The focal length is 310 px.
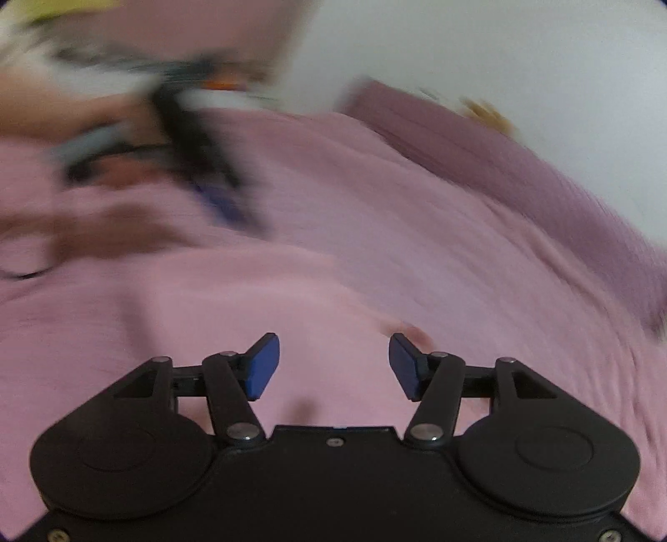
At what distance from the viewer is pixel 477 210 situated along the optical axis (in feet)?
3.549

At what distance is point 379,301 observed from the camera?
496mm

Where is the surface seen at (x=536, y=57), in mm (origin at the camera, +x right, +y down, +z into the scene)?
(1105, -1166, 1129)

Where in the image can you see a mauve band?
(520, 175)

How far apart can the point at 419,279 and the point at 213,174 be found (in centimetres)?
49.6

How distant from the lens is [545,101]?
1.186 metres

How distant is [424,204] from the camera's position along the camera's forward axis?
1001 millimetres

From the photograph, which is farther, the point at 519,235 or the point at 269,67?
the point at 269,67

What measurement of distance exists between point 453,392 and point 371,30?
6.115 ft

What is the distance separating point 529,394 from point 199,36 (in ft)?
4.763

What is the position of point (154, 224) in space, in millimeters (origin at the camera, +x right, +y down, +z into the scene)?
(-265, -66, 396)

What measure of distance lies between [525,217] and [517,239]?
198 millimetres

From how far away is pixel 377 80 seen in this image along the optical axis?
164.5 centimetres

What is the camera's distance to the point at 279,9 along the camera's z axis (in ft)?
3.325

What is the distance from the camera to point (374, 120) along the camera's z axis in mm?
1567

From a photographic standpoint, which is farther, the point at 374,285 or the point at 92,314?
the point at 374,285

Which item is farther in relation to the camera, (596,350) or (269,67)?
(269,67)

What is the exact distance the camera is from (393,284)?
571 millimetres
